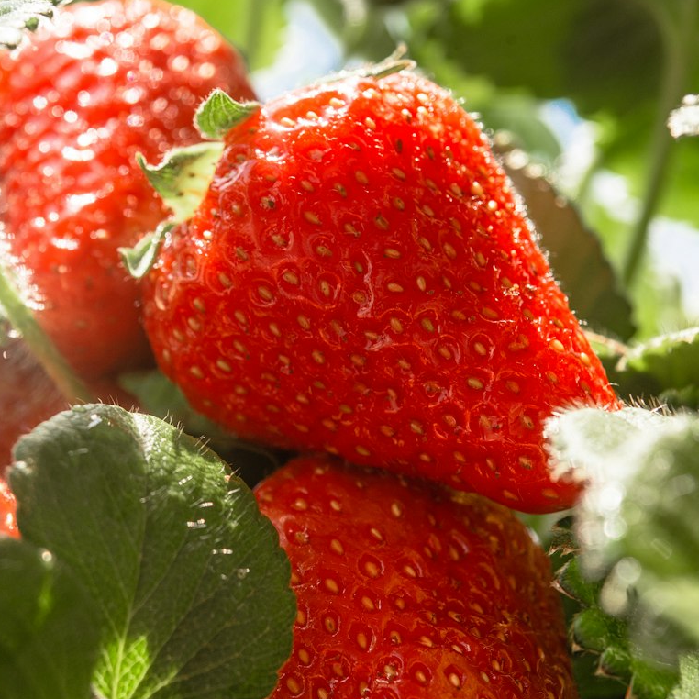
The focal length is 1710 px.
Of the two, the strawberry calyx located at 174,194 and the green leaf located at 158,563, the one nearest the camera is the green leaf.
